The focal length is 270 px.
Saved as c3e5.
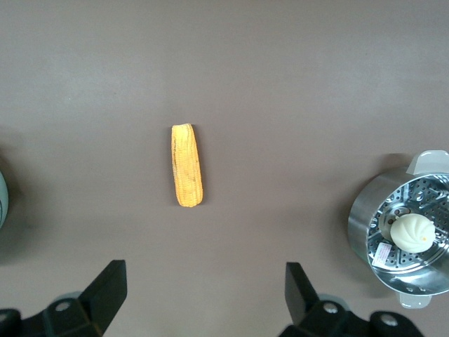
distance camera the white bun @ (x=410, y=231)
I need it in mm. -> Around 515 mm.
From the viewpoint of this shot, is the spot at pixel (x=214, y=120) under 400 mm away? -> no
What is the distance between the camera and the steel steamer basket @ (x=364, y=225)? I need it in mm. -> The camera is 493 mm from the steel steamer basket @ (x=364, y=225).
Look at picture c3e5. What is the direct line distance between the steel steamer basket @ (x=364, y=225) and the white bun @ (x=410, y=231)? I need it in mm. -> 105 mm or so.
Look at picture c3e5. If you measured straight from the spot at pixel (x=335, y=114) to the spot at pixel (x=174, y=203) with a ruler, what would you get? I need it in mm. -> 360 mm
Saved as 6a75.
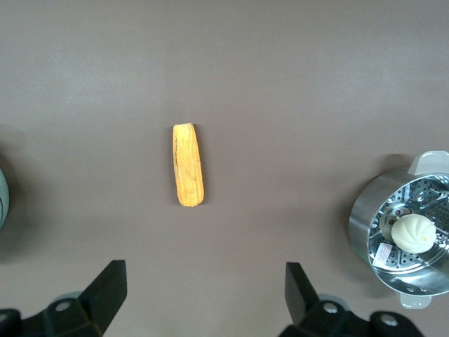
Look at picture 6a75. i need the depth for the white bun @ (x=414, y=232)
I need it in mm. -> That's 513 mm.
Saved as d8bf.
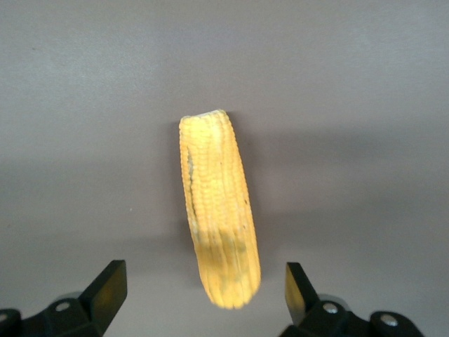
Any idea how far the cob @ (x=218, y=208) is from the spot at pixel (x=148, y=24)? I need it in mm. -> Roughly 147 mm.
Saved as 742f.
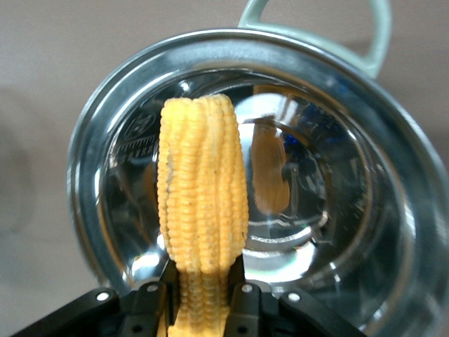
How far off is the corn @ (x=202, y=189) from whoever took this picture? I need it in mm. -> Close to 127 mm.
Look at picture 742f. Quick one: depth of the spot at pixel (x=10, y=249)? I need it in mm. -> 454 mm, roughly.
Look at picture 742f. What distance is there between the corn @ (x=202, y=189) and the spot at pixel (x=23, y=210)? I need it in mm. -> Approximately 426 mm.
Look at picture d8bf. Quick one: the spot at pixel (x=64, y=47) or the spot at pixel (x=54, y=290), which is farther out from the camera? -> Looks like the spot at pixel (x=54, y=290).
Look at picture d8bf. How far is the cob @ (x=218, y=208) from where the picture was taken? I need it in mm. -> I'd say 194 mm.
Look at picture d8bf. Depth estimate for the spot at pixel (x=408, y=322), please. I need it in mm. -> The spot at pixel (x=408, y=322) sits about 95 mm away.
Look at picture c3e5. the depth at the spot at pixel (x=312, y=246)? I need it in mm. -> The depth is 573 mm.
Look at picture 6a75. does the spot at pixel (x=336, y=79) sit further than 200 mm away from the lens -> yes
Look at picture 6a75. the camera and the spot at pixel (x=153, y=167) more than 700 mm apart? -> no
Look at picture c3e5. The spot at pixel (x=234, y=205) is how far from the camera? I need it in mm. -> 553 mm or so.
